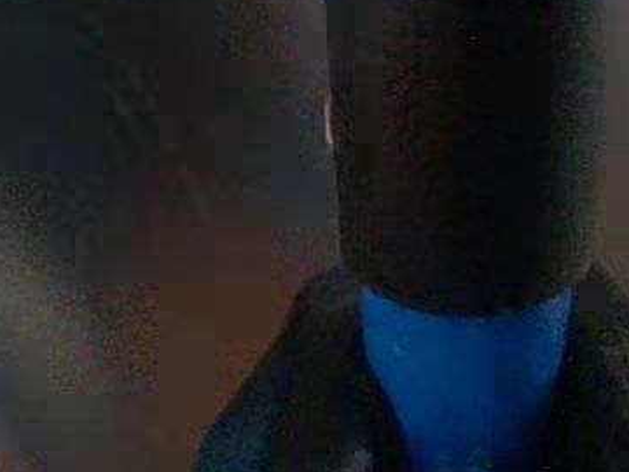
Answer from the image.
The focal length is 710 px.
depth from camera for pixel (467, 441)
Approximately 66 millimetres

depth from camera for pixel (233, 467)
Approximately 62 millimetres

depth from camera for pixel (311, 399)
Approximately 65 millimetres

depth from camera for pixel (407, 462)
Approximately 70 millimetres

